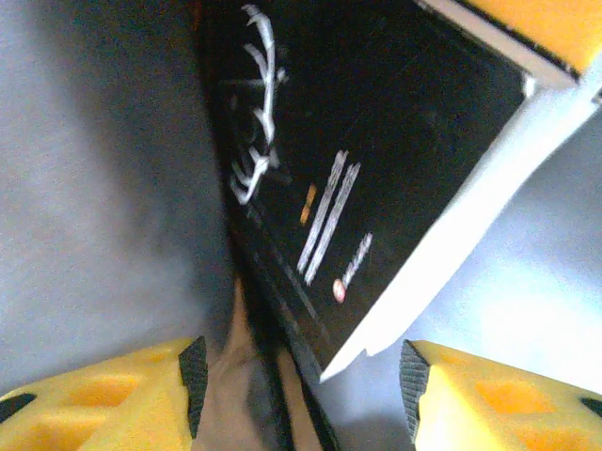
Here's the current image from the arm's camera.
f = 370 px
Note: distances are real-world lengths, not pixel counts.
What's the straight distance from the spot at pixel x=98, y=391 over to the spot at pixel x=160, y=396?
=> 1.4 centimetres
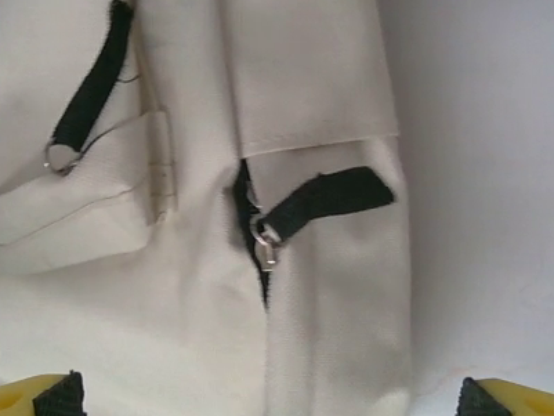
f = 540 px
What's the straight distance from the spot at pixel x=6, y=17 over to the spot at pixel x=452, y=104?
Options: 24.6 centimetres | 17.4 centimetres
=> 17.4 centimetres
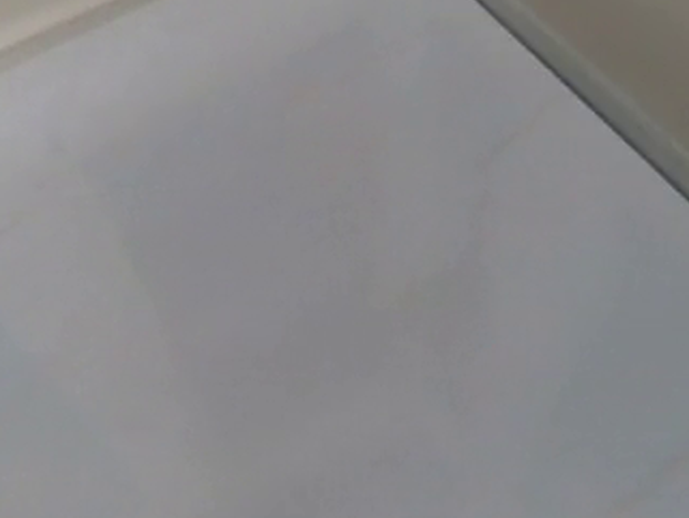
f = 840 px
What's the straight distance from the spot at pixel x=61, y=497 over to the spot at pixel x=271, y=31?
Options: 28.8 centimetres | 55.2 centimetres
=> 28.8 centimetres
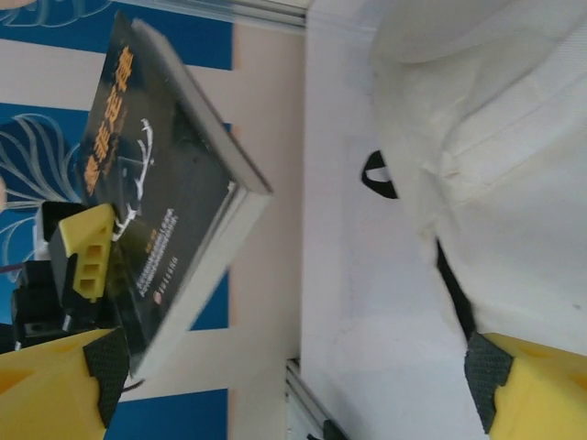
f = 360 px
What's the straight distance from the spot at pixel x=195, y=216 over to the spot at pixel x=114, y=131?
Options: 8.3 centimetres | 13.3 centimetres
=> 13.3 centimetres
